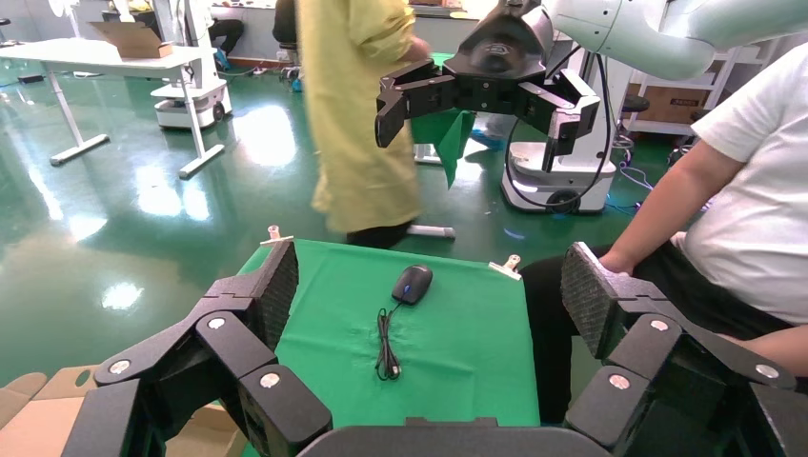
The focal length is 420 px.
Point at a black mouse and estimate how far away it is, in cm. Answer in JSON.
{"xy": [412, 283], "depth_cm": 79.2}
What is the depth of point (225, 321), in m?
0.105
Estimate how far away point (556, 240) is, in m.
2.155
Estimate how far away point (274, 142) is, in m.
3.006
